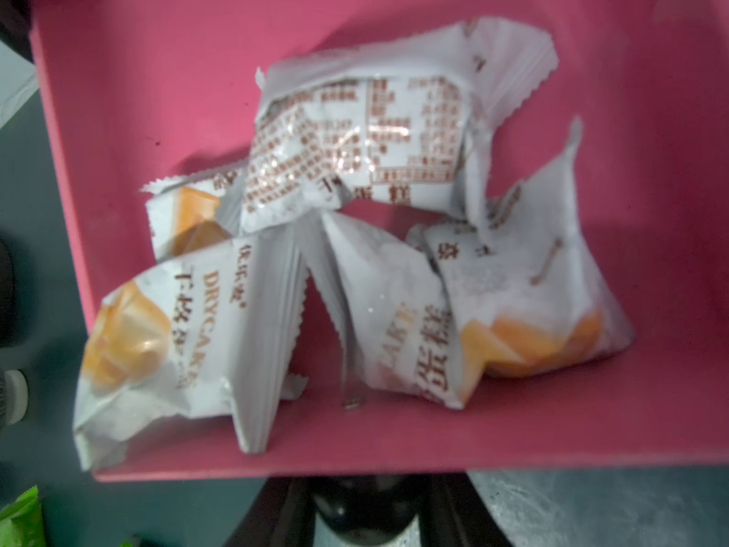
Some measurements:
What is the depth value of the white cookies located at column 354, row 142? Estimated at 76mm.
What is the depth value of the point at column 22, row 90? Estimated at 339mm.
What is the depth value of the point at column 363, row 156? Estimated at 76mm.
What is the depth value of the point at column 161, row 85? Estimated at 121mm.
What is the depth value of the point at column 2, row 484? Estimated at 313mm.
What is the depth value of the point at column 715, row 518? Estimated at 118mm.
